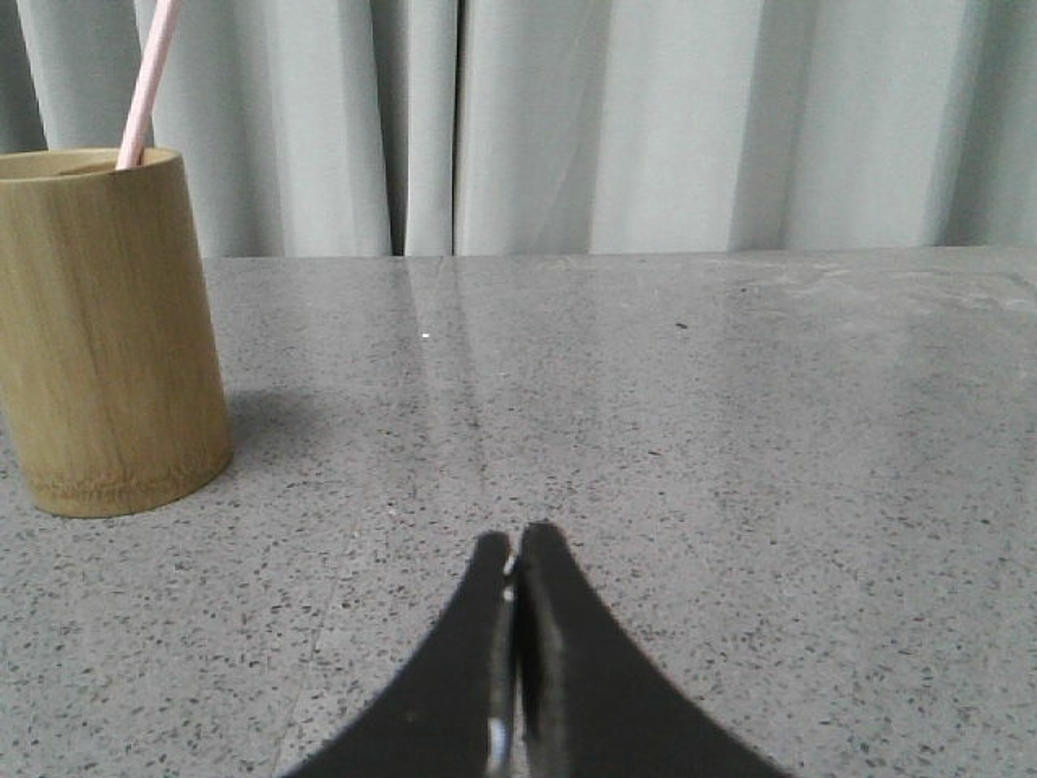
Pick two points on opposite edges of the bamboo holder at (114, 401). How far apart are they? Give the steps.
Physical span ≈ 14.9 cm
Opposite edges: (68, 150), (132, 511)
Span in the image = √((132 − 68)² + (511 − 150)²) = 367 px
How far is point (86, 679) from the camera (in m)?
0.231
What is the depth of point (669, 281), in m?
0.602
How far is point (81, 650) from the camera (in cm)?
24.1
